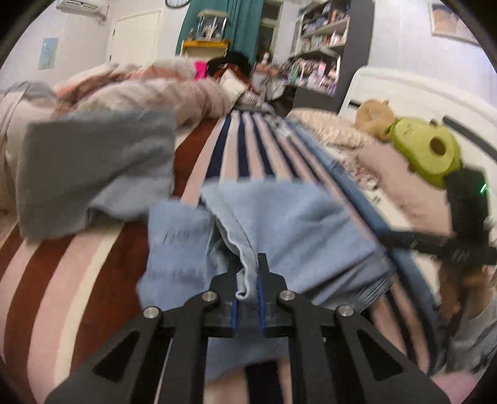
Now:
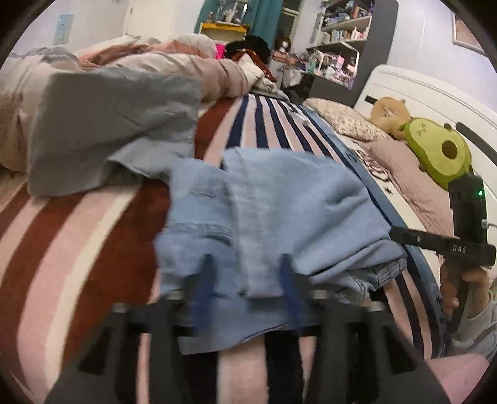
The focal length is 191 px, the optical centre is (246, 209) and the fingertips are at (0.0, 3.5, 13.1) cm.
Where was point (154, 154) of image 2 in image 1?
[134, 194]
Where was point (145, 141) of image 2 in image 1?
[125, 179]
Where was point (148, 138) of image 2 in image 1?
[128, 175]
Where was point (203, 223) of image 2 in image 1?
[178, 268]
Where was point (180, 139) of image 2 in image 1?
[158, 174]
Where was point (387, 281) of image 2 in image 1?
[373, 300]
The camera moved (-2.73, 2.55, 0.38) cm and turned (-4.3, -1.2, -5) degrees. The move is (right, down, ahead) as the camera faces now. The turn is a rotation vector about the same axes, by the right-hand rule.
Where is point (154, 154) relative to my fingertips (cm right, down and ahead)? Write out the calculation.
Same point in image 1: (134, 194)
Lens distortion: too large to triangulate
Depth by eye ≈ 25.6 cm
Right of the camera ≈ -13.8 cm
Down from the camera ≈ -8.2 cm
Offset = (right, down, depth) - fingertips = (-13.8, -8.2, 25.6) - (0.0, 3.5, 13.1) = (-13.8, -11.7, 12.5) cm
Would closing now pinch that exact spot? no
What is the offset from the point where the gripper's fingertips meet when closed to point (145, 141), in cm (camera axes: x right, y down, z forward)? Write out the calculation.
Same point in image 1: (125, 179)
Lens distortion: too large to triangulate
Depth by eye ≈ 26.3 cm
Right of the camera ≈ -16.3 cm
Down from the camera ≈ -11.0 cm
Offset = (right, down, depth) - fingertips = (-16.3, -11.0, 26.3) - (0.0, 3.5, 13.1) = (-16.3, -14.5, 13.2) cm
Would closing now pinch that exact spot? no
